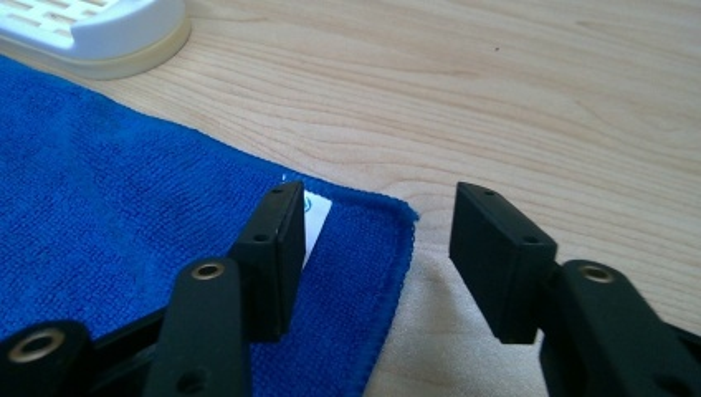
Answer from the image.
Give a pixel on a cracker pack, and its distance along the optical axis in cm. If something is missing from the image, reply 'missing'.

missing

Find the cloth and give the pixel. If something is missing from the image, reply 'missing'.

124,191

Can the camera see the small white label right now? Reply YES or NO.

YES.

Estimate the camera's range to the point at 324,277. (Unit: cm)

Roughly 11.3 cm.

